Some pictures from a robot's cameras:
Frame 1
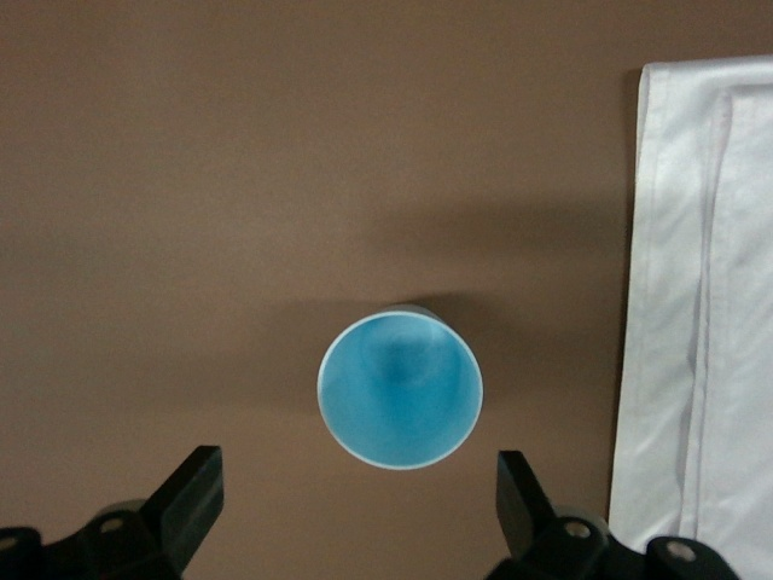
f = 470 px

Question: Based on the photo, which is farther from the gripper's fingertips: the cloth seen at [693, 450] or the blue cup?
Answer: the cloth

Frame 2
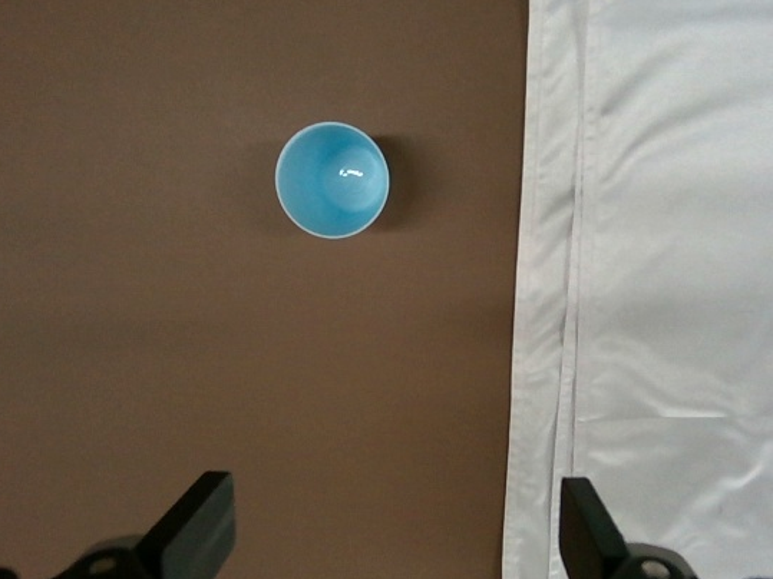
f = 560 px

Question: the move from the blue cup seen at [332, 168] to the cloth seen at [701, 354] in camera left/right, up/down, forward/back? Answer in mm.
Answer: right: 308 mm; down: 152 mm; forward: 21 mm

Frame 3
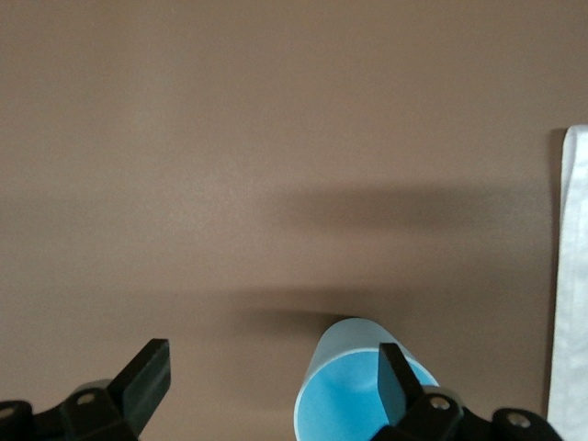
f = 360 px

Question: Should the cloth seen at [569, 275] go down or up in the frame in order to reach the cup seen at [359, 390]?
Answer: down

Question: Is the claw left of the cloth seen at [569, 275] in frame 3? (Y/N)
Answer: Y

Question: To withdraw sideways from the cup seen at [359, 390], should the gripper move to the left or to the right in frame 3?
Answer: left

